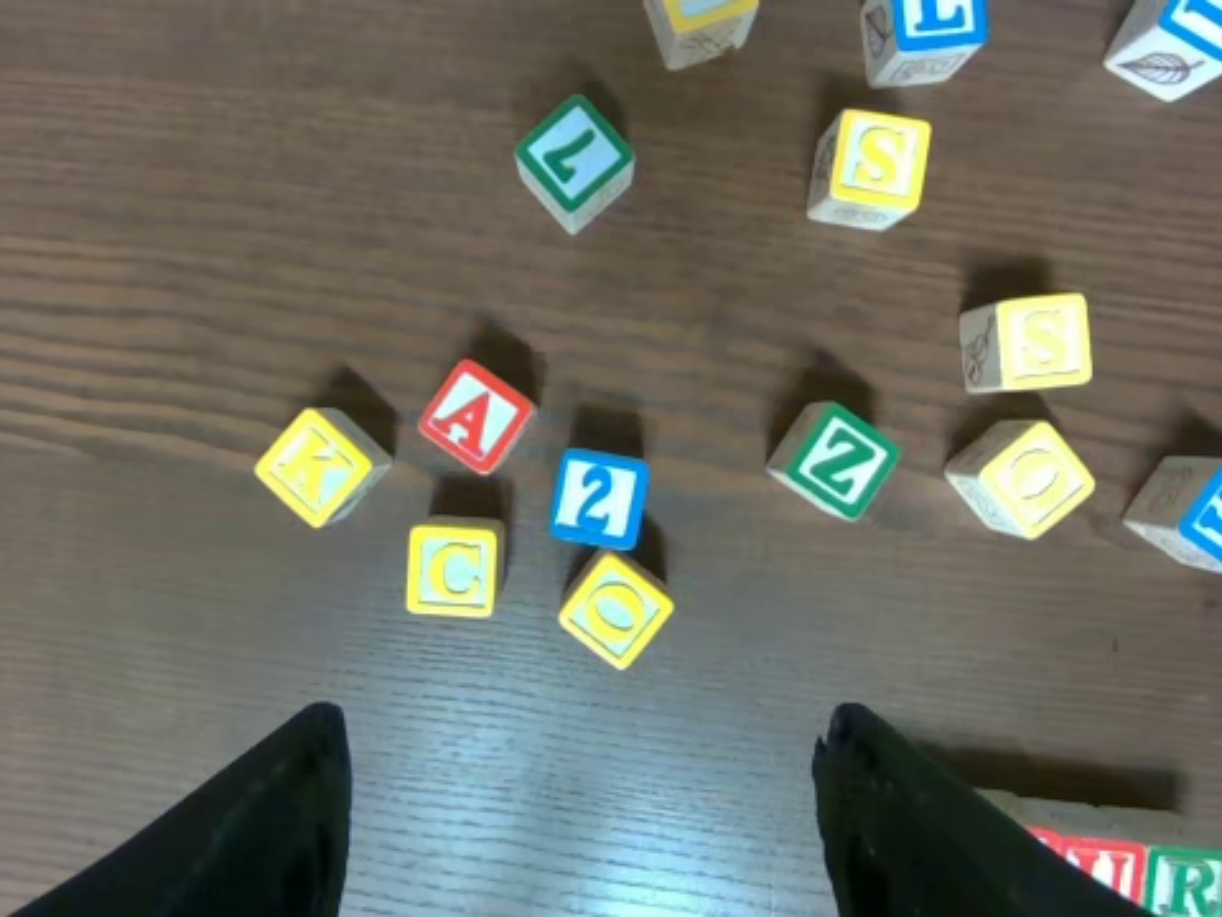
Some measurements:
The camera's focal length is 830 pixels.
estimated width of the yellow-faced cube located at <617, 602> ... 3.1 cm
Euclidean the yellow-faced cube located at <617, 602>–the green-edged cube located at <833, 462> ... 8.6 cm
